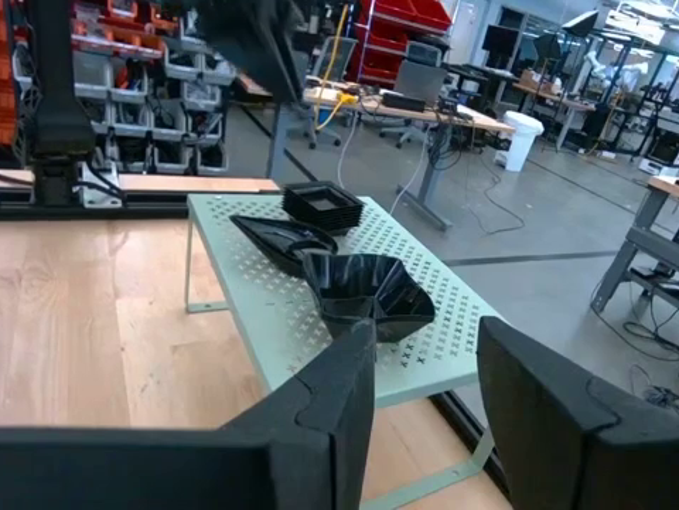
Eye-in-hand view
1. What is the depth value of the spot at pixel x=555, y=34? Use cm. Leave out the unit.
480
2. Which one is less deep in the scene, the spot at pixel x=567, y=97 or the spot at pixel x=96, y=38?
spot at pixel x=96, y=38
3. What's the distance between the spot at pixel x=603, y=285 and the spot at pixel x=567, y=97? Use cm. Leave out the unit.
337
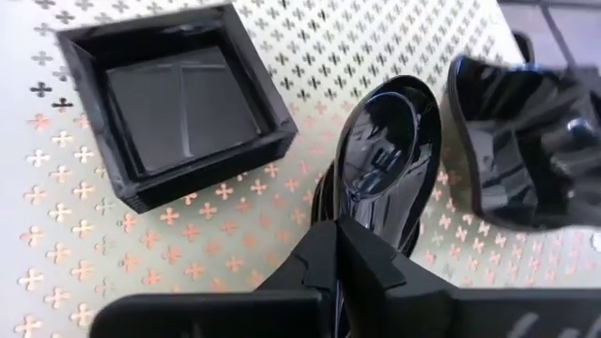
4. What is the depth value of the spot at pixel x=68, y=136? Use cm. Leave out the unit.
13
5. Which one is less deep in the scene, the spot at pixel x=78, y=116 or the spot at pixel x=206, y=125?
spot at pixel x=206, y=125
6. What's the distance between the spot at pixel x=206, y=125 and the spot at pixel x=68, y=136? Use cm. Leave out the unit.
7
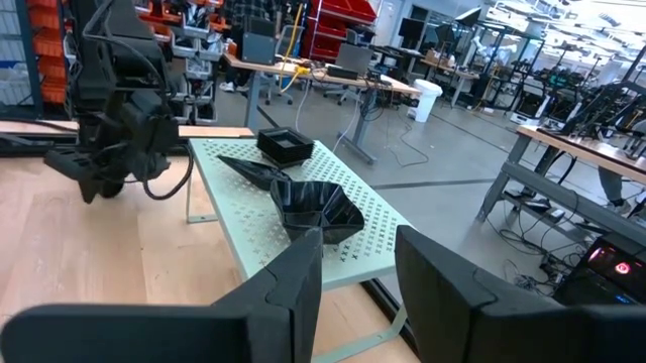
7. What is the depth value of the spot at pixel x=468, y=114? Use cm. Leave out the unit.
624
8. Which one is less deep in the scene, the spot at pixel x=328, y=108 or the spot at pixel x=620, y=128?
spot at pixel x=620, y=128
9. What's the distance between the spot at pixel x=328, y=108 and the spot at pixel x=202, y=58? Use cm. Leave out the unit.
267
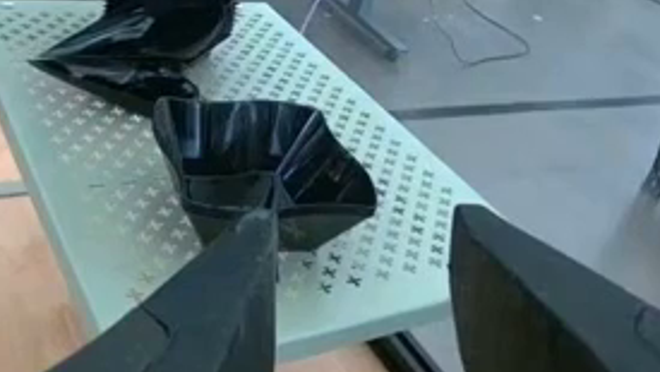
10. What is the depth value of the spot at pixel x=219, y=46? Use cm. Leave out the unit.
51
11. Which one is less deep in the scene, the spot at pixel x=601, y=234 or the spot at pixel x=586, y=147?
spot at pixel x=601, y=234
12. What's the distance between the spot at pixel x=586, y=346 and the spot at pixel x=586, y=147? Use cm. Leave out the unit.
306
